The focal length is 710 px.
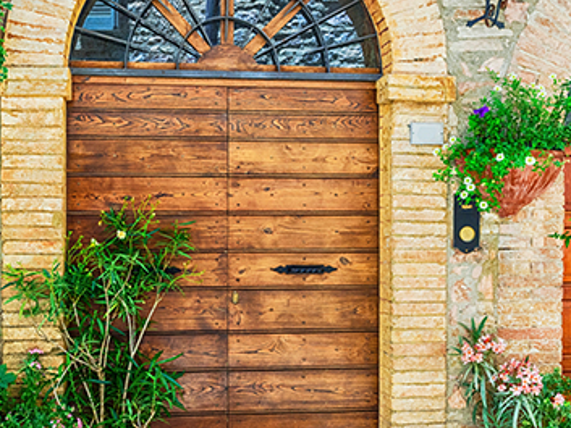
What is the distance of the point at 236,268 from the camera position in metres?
4.06

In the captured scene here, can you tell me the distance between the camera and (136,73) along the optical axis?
3.87 m

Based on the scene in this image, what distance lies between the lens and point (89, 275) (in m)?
3.58

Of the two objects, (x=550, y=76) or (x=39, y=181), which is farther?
(x=550, y=76)

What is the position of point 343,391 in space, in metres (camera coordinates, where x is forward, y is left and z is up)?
(4.20, -0.33, -1.03)

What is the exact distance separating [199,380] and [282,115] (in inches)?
62.6

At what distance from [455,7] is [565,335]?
2.14m

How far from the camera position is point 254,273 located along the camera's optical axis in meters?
4.08

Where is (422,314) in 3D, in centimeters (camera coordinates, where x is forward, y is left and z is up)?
(405, -74, -55)

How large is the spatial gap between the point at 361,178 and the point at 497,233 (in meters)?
0.81

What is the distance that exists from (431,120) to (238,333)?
161 cm

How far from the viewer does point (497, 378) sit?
4.06 metres

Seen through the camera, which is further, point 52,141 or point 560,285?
point 560,285

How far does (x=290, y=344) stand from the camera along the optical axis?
13.5 feet

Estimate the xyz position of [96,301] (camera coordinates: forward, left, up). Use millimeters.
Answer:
(3624, 993, -460)

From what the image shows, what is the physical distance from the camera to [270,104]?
4081mm

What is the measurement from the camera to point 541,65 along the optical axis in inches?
165

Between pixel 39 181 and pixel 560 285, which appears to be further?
pixel 560 285

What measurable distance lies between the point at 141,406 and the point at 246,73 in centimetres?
192

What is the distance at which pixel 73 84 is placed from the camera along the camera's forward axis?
379cm

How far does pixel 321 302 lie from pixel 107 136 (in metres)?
1.55
